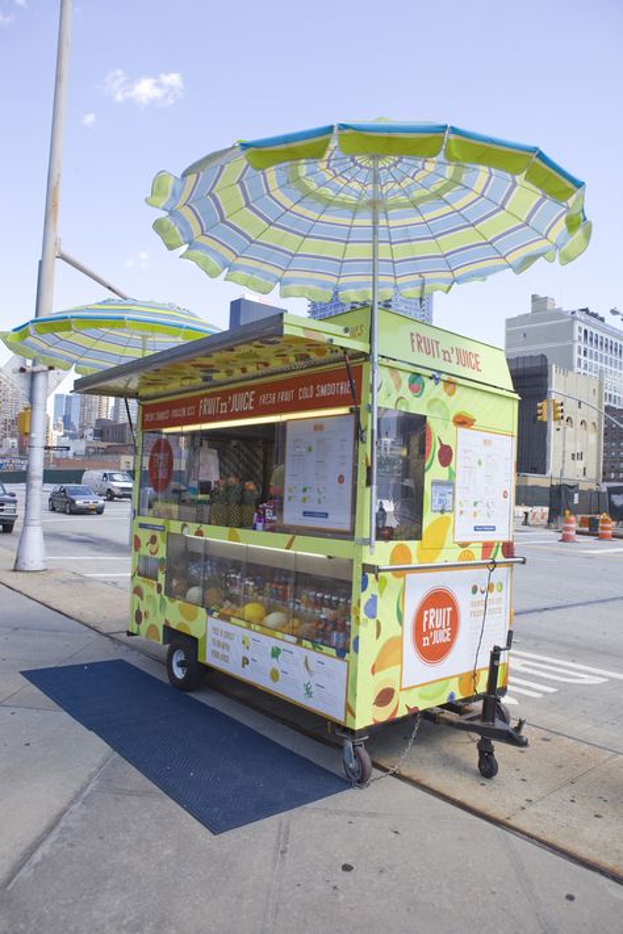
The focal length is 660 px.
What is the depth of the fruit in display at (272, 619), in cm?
484.8
